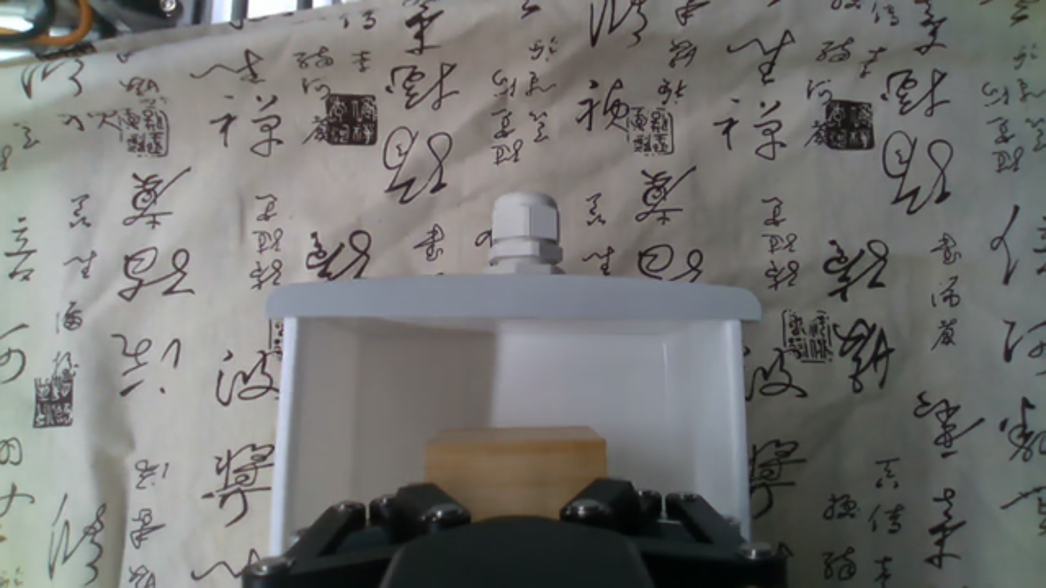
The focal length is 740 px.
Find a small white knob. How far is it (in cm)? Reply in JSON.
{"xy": [525, 222], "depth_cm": 26.8}
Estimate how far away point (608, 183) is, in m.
0.441
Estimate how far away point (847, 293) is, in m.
0.435
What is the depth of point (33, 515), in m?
0.404
